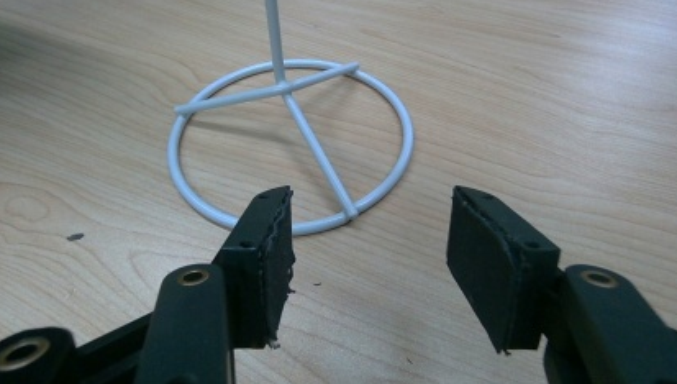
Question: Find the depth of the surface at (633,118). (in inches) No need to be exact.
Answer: around 8 inches

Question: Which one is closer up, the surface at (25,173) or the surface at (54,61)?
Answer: the surface at (25,173)

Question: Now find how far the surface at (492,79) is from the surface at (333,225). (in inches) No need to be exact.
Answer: around 6 inches

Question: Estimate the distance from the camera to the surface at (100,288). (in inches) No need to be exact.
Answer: around 6 inches

